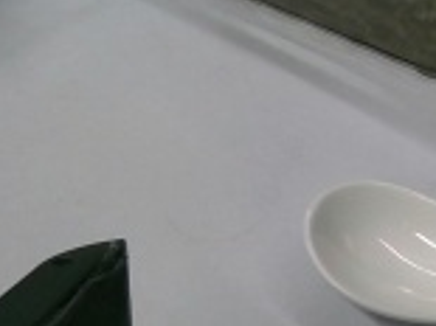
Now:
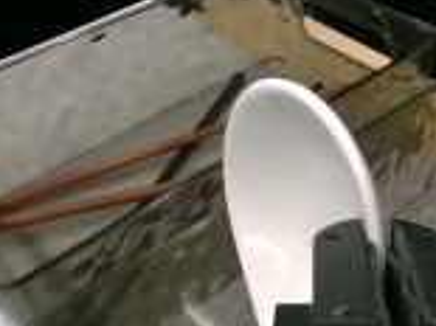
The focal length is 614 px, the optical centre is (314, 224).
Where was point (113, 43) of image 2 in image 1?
out of view
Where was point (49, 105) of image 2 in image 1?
out of view
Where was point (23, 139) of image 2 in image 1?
out of view
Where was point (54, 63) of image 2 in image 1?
out of view
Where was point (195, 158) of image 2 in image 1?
out of view
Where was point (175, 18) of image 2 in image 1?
out of view
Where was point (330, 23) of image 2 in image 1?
out of view
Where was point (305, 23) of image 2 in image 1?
out of view
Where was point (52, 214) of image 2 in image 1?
out of view
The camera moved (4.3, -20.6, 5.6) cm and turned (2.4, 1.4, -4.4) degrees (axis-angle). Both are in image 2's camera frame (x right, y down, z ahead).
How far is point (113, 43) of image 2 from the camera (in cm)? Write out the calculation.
Same point in image 1: out of view, so can't triangulate
Depth: about 37.1 cm
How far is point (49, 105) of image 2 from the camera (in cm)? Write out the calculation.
Same point in image 1: out of view, so can't triangulate
Depth: about 36.2 cm
